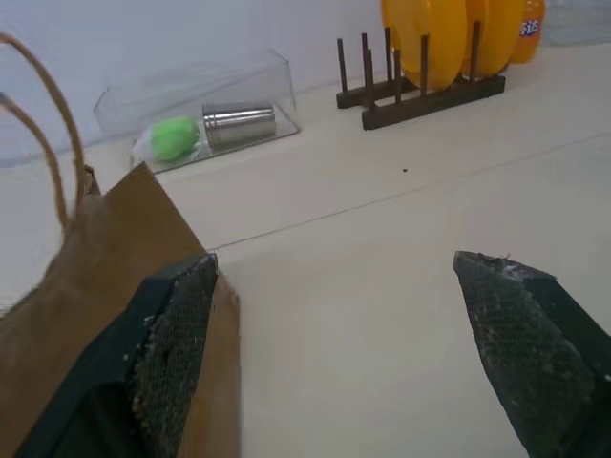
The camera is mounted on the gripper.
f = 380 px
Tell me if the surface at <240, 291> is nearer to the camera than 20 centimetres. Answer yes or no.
No.
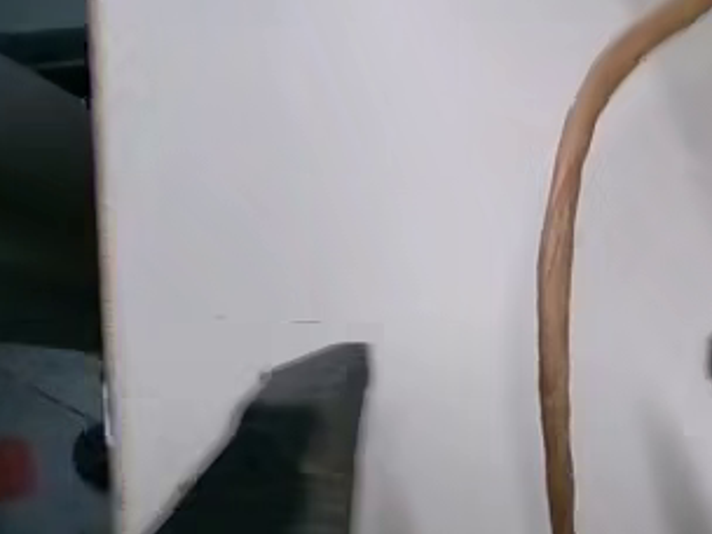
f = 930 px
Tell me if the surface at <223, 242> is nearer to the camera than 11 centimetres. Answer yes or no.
No.
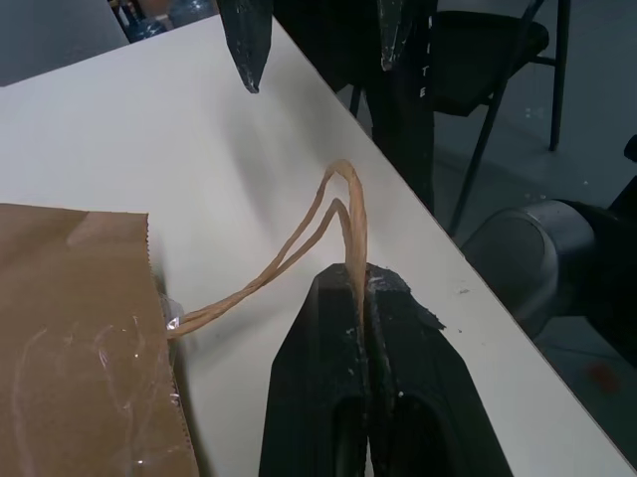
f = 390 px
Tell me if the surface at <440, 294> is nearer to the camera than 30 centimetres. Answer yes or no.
Yes.
